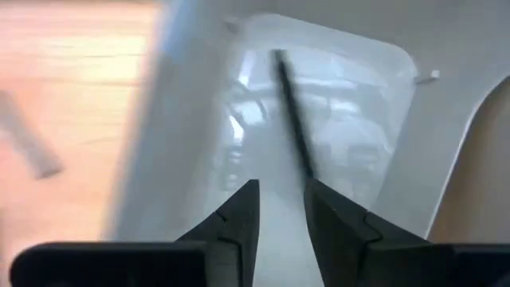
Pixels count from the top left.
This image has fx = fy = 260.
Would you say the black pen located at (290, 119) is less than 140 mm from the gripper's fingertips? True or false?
True
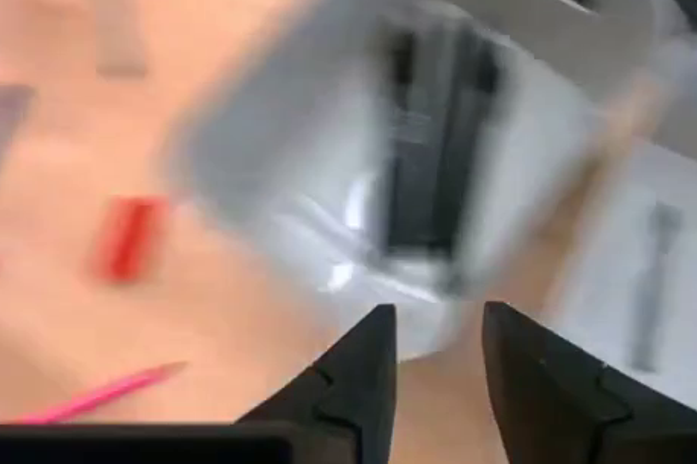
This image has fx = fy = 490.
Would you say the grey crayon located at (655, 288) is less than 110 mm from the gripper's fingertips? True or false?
False
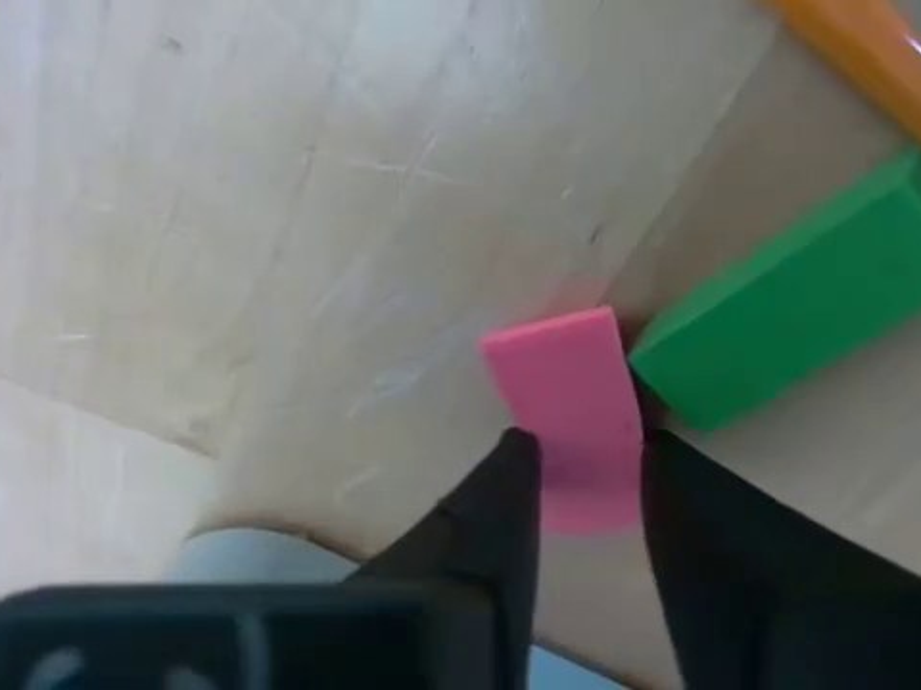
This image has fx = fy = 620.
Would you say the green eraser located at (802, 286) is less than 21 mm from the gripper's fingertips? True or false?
False
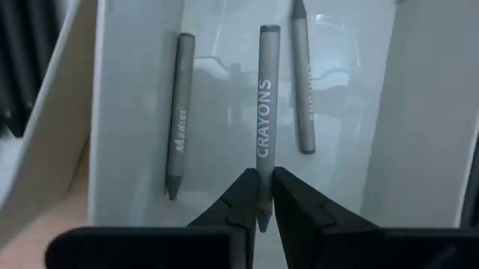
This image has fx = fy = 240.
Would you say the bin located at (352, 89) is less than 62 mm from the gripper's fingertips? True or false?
False
